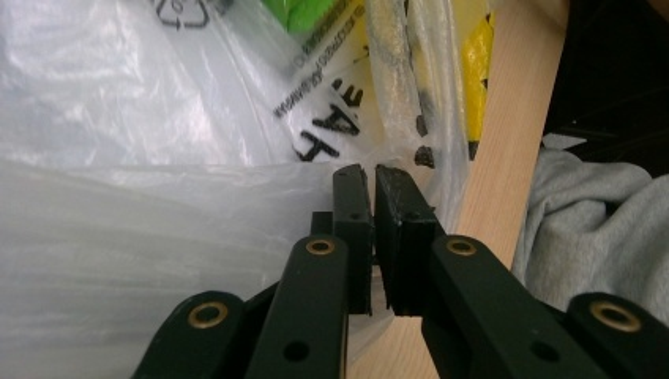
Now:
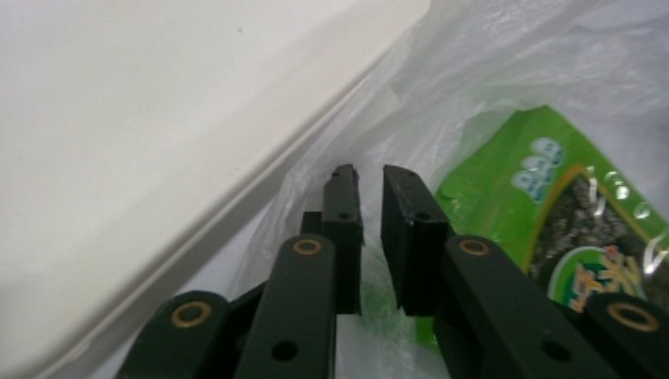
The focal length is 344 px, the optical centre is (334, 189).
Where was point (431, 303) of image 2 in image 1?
on the gripper
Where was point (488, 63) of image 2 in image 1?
out of view
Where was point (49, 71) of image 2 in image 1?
out of view
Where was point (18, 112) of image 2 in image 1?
out of view
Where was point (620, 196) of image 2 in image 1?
out of view
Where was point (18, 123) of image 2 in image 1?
out of view
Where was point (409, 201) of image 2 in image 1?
on the gripper
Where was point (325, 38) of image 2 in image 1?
out of view
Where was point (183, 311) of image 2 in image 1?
on the gripper
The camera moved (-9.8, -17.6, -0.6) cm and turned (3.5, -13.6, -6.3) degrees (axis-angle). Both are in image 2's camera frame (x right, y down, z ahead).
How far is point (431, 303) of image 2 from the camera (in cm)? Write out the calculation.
Match in image 1: it moves with the camera, so can't triangulate
Depth ≈ 7.9 cm
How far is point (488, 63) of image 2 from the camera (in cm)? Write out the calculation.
Match in image 1: out of view, so can't triangulate
Depth ≈ 14.7 cm
